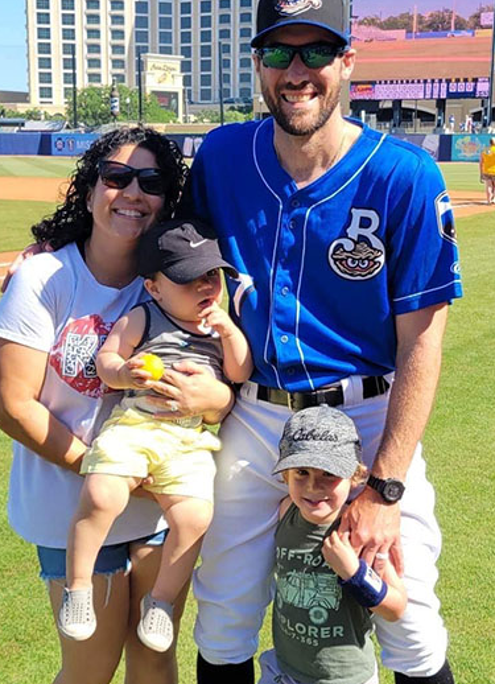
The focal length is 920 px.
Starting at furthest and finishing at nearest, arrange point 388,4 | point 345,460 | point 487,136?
point 388,4 > point 487,136 > point 345,460

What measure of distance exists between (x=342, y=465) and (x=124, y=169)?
105 centimetres

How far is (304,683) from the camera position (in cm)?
254

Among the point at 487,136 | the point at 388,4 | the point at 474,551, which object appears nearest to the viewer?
the point at 474,551

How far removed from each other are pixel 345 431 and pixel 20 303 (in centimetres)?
97

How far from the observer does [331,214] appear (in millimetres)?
2625

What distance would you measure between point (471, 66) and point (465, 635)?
54.9 m

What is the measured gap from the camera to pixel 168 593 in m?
2.60

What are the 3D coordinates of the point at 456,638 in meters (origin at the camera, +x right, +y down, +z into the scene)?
(0.88, 1.24, 3.82)

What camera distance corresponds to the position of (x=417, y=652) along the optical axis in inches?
102

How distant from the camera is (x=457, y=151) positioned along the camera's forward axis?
4957 centimetres

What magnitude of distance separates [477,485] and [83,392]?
11.2 ft

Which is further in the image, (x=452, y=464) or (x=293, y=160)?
(x=452, y=464)

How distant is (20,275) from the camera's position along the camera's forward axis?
2.62m

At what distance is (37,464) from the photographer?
108 inches

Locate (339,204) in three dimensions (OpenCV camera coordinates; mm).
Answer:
(264, -393, 2621)

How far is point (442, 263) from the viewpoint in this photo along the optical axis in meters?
2.55

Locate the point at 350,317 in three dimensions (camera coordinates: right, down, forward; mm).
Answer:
(298, -70, 2653)

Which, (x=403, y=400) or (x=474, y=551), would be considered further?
(x=474, y=551)

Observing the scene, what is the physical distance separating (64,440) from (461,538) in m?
2.81

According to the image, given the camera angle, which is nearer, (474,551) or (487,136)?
(474,551)

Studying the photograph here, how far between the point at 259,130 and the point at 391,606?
4.84 ft

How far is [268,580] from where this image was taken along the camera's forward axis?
2761mm
